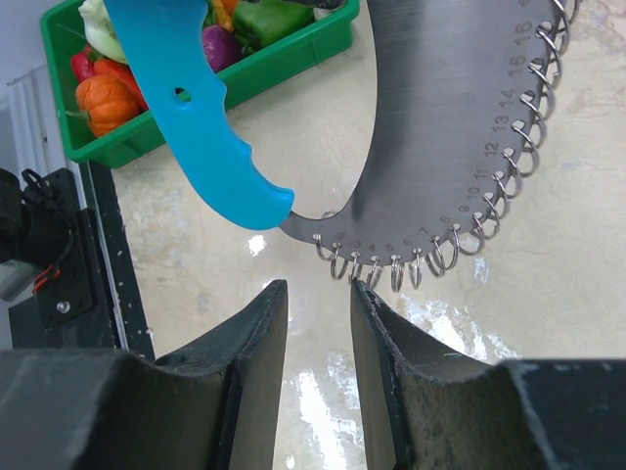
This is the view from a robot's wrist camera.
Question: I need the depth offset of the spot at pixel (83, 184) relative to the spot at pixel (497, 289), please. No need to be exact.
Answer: 143 millimetres behind.

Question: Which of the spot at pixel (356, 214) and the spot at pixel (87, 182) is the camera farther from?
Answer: The spot at pixel (87, 182) is further away.

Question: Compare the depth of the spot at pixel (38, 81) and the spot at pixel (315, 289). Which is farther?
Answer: The spot at pixel (38, 81) lies farther out.

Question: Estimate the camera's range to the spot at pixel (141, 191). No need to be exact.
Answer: The spot at pixel (141, 191) sits about 475 millimetres away.

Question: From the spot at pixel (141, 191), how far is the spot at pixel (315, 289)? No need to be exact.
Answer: They're about 257 millimetres apart.

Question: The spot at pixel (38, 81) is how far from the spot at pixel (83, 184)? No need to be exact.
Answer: Approximately 208 millimetres.

